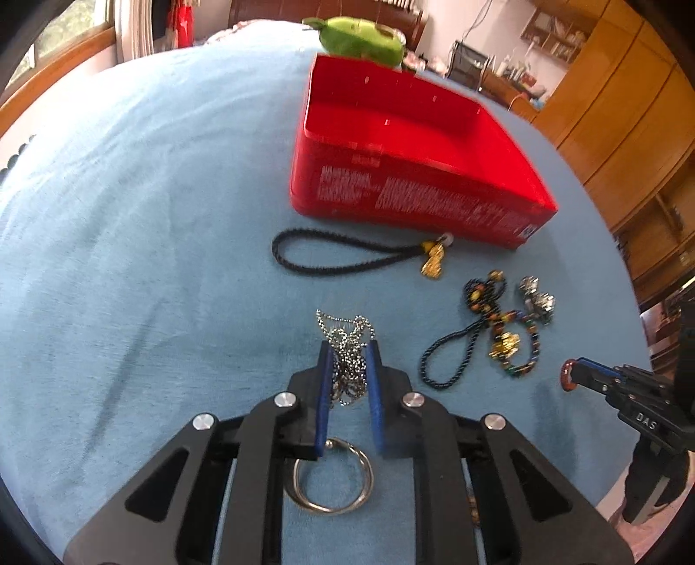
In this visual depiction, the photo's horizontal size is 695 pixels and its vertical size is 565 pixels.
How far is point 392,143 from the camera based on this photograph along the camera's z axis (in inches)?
10.95

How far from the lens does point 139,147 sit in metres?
0.19

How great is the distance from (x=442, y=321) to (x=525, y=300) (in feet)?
0.36

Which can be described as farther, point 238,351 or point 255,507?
point 238,351

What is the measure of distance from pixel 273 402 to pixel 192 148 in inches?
9.77

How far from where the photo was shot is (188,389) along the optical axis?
0.12 m

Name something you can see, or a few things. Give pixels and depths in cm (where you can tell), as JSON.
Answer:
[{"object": "gold charm", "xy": [433, 262], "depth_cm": 20.0}, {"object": "table", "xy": [152, 260], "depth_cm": 14.8}, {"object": "bunched silver ball chain", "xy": [347, 347]}, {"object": "plain metal bangle", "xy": [329, 481]}]

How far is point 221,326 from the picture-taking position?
0.14 meters

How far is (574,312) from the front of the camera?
24.5cm

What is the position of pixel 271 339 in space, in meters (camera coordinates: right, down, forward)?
(-0.045, 0.031, 0.150)

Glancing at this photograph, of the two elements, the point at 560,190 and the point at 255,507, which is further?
the point at 560,190

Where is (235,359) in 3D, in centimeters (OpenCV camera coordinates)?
(-6.5, 4.2, 13.9)

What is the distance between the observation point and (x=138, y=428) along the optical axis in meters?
0.10

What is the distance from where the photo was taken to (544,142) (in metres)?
0.57

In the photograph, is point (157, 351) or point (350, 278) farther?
point (350, 278)

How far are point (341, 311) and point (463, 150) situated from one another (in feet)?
1.04

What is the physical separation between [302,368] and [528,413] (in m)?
0.19

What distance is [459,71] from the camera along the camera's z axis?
163.4 centimetres
